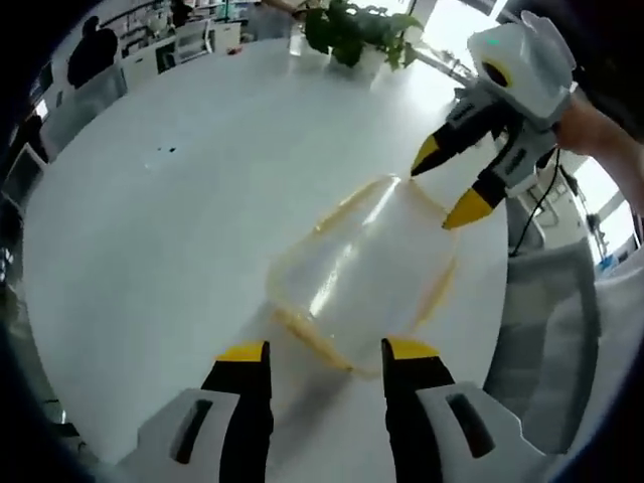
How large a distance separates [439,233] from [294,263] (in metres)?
0.207

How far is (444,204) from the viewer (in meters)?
0.311

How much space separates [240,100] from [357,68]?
14.17 inches

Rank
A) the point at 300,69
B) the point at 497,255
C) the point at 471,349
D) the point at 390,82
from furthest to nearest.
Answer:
1. the point at 390,82
2. the point at 300,69
3. the point at 497,255
4. the point at 471,349

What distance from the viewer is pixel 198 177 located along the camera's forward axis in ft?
0.803

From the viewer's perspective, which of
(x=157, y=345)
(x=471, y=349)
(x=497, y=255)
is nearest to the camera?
(x=157, y=345)

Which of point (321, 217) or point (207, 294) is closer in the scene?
point (207, 294)

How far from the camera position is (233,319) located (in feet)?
0.598

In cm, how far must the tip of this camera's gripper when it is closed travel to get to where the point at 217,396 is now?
8.0

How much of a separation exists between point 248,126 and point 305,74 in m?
0.310

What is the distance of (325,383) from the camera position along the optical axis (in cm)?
17.1

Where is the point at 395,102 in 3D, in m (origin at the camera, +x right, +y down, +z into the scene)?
(0.186, -0.381, 0.468)

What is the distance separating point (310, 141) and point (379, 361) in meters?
0.318

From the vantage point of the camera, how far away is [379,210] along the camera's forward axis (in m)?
0.274

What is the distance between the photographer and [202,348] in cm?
16.2

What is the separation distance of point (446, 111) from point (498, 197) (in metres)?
0.656

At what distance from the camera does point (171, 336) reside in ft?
0.516

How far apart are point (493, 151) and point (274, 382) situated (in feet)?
2.740

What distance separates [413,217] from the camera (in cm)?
28.2

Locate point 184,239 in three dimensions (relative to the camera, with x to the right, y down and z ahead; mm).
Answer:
(-162, -3, 205)

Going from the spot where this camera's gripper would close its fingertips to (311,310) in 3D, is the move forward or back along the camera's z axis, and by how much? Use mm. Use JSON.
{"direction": "forward", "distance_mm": 77}

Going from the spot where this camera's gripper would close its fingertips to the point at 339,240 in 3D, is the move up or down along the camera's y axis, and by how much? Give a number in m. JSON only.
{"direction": "up", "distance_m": 0.052}

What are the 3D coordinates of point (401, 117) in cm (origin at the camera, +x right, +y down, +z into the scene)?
(17.8, -30.0, 42.6)

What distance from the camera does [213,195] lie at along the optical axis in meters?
0.237

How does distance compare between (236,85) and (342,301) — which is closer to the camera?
(342,301)

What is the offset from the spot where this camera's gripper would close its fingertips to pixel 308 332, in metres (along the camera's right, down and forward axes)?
(-0.016, 0.035, 0.067)
